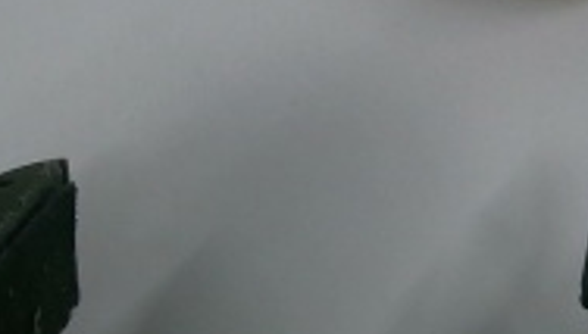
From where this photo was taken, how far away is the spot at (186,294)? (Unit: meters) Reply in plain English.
The distance between the camera and the spot at (186,294) comes out to 0.124 meters.
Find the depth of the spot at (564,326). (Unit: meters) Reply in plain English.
In camera coordinates, the spot at (564,326) has a depth of 0.123 meters.
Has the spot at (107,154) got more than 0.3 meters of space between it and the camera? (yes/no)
no
